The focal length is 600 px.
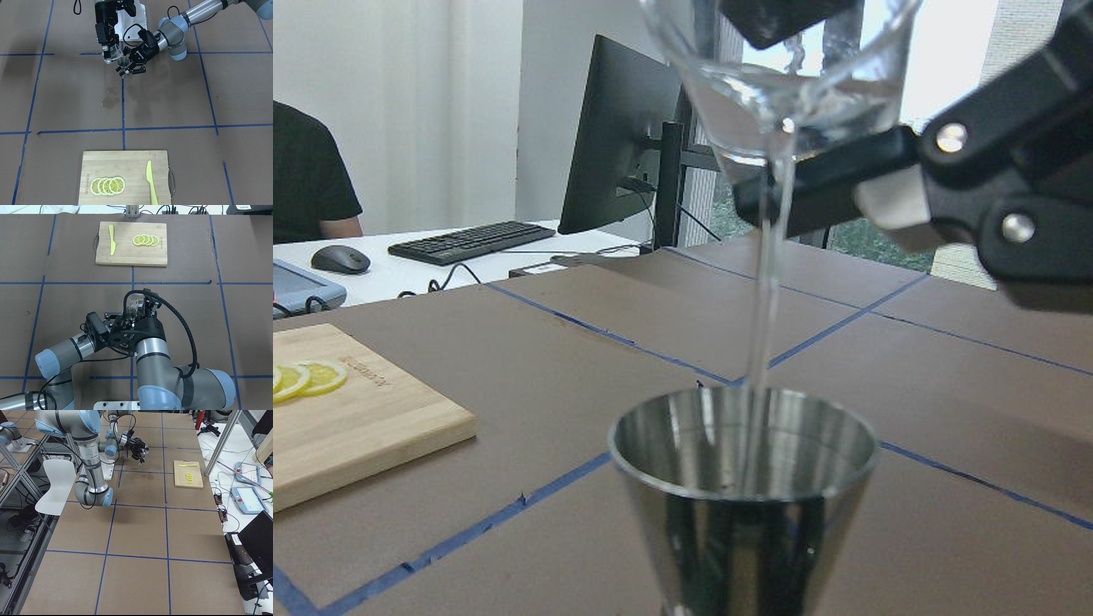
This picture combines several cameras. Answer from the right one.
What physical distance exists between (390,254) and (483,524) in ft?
3.435

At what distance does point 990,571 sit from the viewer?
0.375 meters

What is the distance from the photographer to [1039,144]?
99mm

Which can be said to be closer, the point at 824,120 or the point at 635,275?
the point at 824,120

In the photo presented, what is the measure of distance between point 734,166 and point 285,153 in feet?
4.828

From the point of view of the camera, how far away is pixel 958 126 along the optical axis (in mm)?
103

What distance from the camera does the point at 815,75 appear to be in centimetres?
10.8

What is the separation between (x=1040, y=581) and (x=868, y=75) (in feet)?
1.272

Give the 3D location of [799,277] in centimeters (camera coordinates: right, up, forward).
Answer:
(20.5, 6.0, 106.1)

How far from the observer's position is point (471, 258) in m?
1.303

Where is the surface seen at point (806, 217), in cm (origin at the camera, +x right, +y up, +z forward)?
(2.7, 2.1, 13.2)

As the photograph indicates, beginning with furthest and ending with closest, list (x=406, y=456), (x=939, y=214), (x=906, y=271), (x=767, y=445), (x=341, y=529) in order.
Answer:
(x=906, y=271) → (x=406, y=456) → (x=341, y=529) → (x=767, y=445) → (x=939, y=214)

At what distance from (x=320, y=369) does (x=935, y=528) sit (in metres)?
0.481

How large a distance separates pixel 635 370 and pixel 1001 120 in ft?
1.711

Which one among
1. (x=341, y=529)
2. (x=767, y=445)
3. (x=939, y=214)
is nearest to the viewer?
(x=939, y=214)

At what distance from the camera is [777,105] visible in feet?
0.373

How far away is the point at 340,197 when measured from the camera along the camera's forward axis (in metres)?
1.377

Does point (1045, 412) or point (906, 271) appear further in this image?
point (906, 271)

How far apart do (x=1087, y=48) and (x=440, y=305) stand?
2.313ft

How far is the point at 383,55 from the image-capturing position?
98.58 inches

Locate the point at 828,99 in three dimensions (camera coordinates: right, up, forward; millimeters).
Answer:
(27, 39, 111)

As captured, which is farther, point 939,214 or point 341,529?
point 341,529

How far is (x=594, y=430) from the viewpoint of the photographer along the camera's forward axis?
1.577ft
